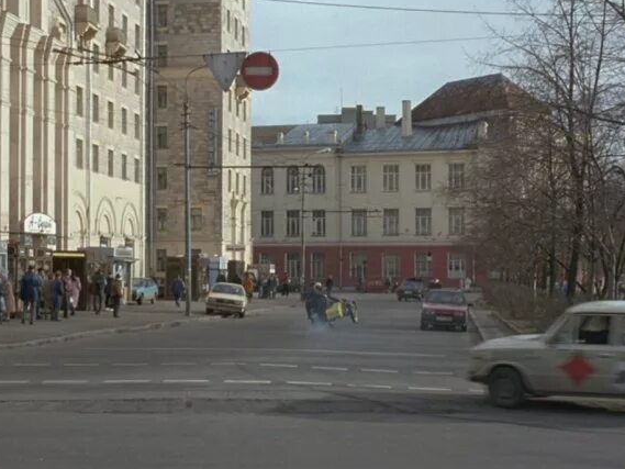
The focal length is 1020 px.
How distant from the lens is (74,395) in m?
14.5

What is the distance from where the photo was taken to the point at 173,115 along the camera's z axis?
7477cm

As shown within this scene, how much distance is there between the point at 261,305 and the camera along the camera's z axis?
6000 centimetres

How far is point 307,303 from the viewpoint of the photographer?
3687 cm

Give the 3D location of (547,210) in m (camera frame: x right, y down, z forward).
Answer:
(7.30, -0.75, 31.51)

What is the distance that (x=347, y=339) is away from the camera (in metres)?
28.9

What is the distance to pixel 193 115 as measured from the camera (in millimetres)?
74802

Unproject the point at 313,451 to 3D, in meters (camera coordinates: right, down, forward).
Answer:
(0.01, 2.05, 9.57)

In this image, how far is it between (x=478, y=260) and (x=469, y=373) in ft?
176

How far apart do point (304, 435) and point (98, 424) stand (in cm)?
254

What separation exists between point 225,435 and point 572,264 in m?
25.6

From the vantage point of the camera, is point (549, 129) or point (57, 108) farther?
point (57, 108)

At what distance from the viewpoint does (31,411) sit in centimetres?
1291

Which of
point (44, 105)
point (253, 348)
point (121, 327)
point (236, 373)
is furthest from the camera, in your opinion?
point (44, 105)

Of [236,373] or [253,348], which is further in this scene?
[253,348]

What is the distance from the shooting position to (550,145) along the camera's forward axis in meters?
28.6

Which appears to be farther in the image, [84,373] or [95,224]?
[95,224]

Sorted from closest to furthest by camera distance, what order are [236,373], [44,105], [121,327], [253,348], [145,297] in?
[236,373] → [253,348] → [121,327] → [44,105] → [145,297]

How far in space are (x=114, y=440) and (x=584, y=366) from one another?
5841mm

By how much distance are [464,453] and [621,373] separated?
3745 mm

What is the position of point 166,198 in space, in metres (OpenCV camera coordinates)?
(-10.77, -2.67, 75.35)

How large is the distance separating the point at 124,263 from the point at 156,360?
31.9 m

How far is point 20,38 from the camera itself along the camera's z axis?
141ft
